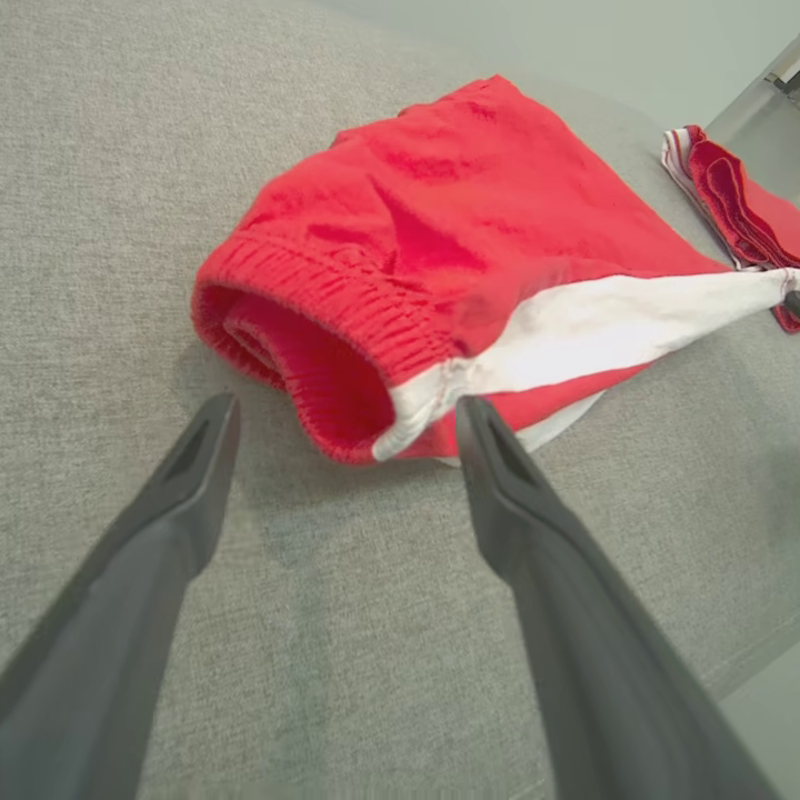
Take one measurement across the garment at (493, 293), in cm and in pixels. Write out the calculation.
Actual span ≈ 15.1 cm
Edges: (390, 119), (570, 422)
Span in pixels = √((570 − 390)² + (422 − 119)²) = 352 px
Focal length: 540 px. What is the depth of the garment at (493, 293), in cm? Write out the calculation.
Distance = focal length × actual span / span in pixels = 540 × 15.1 / 352 = 23.2 cm
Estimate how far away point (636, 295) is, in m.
0.232
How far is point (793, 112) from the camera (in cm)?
319.4
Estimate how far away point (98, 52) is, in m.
0.238
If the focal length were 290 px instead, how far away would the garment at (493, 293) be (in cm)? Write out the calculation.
Distance = focal length × actual span / span in pixels = 290 × 15.1 / 352 = 12.4 cm
